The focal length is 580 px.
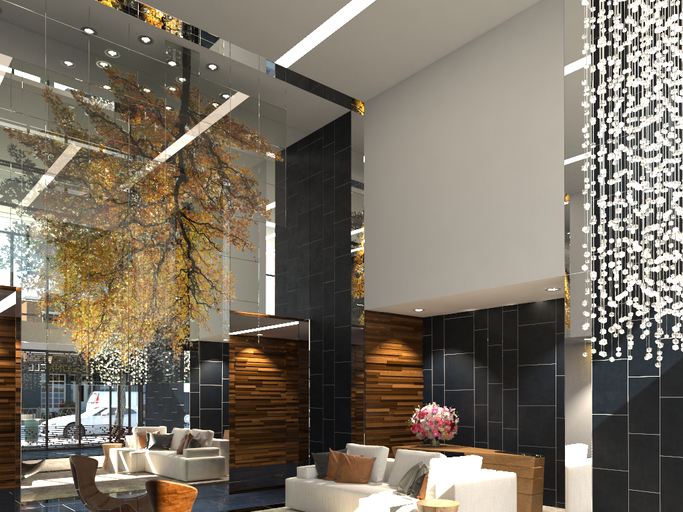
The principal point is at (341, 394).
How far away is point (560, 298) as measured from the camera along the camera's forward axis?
7639 mm

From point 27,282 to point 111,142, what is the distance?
1954 millimetres

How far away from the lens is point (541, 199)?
253 inches

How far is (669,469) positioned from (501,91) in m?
4.70

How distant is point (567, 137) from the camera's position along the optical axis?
6.21 meters

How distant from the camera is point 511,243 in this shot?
6.73 metres

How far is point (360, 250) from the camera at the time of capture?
8.75m

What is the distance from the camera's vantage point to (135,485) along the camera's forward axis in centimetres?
779

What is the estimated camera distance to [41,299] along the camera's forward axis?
23.1 ft

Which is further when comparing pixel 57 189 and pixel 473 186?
pixel 473 186

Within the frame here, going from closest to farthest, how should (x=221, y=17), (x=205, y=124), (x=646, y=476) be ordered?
(x=646, y=476)
(x=221, y=17)
(x=205, y=124)

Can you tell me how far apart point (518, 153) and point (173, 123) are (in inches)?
167

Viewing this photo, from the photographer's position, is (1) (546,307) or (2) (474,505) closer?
(2) (474,505)

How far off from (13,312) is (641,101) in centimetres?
872

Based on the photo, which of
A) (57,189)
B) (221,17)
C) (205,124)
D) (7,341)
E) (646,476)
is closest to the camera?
(646,476)

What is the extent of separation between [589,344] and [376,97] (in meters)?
5.03

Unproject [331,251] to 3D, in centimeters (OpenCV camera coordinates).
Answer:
(-16, -231, 927)

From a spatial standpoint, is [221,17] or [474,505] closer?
[474,505]

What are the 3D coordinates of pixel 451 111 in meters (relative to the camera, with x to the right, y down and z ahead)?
(1.42, -3.65, 7.42)

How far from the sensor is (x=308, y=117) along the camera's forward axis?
9.16m

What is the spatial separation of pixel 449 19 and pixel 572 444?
202 inches

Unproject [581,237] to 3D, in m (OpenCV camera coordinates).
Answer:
(2.54, -1.65, 6.08)

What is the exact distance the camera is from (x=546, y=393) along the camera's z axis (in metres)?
7.79
